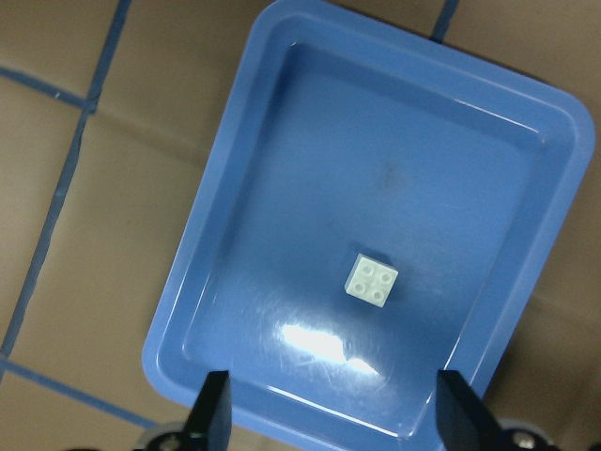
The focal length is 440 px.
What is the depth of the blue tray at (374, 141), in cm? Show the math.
Physical span ≈ 27.5 cm
Edge pixels: (201, 183), (525, 303)
Span in the image = √((525 - 201)² + (303 - 183)²) = 346 px
Depth = focal length · physical span / span in the image = 440 · 27.5 / 346 = 35.0 cm
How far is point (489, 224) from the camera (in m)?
0.371
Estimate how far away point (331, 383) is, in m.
0.390
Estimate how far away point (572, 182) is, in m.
0.340
